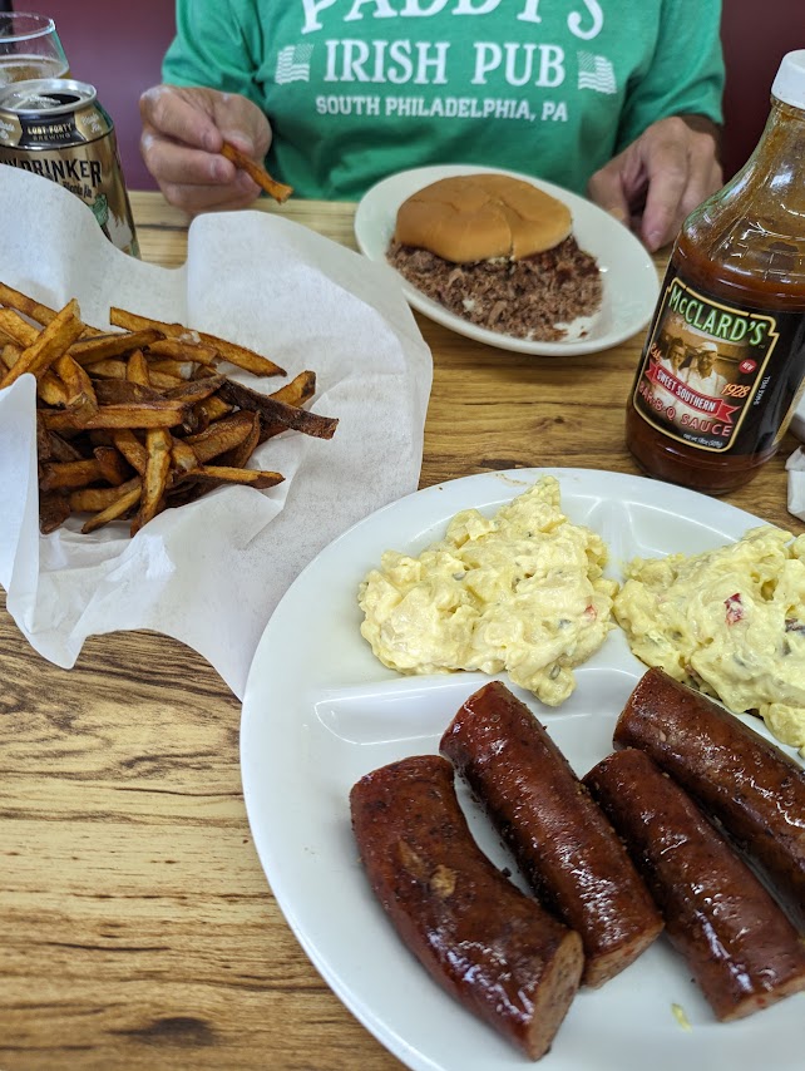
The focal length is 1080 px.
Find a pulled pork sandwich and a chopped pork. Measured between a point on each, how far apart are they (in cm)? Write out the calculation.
Pulled pork sandwich: at (495, 255), depth ≈ 61.8 cm
Chopped pork: at (508, 289), depth ≈ 61.4 cm
Difference in the image plane ≈ 2.1 cm
Depth difference = 61.8 − 61.4 = 0.4 cm
Total distance = √(difference in the image plane² + depth difference²) = √(2.1² + 0.4²) = 2.1 cm
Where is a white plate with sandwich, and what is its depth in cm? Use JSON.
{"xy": [571, 225], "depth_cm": 65.1}
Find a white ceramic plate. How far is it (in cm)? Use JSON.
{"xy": [588, 232], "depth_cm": 67.0}
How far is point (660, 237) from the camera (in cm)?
67.7
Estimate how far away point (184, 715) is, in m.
0.44
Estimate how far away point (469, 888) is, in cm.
36.2
